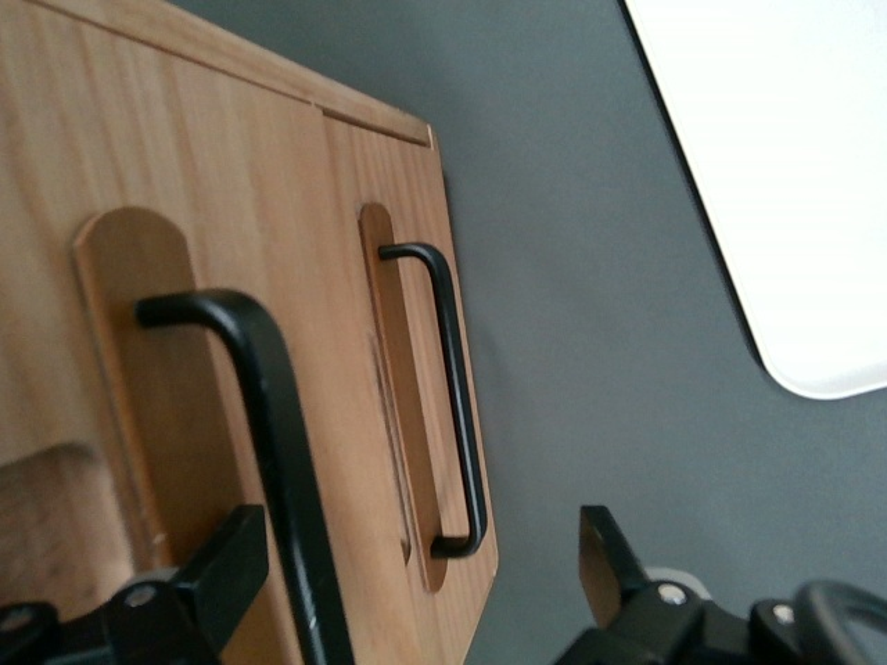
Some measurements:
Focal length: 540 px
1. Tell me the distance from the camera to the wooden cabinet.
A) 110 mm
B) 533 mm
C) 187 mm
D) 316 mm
C
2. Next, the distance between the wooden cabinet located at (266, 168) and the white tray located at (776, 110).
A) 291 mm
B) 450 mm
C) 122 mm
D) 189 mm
A
